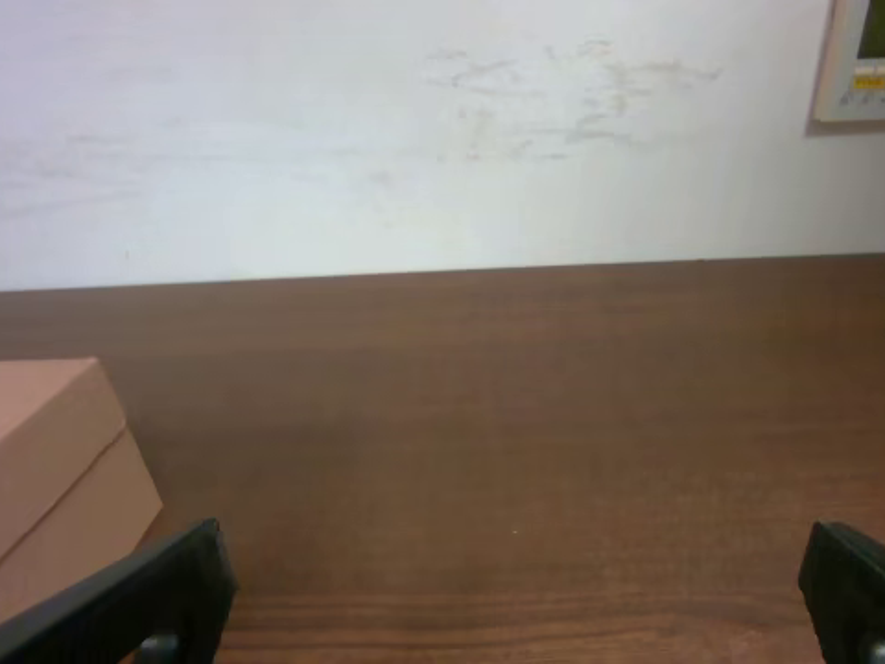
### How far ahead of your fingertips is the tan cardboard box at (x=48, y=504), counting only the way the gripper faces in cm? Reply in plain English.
The tan cardboard box lies ahead of the gripper tips, along the gripper axis, by 12.7 centimetres.

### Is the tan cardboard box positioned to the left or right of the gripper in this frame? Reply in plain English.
The side of the gripper that the tan cardboard box is on is the left.

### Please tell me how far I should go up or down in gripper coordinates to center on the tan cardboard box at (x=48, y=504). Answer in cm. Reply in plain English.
The up/down move of the end effector in its own frame that lines it up with the tan cardboard box at (x=48, y=504) is 10.3 centimetres down.

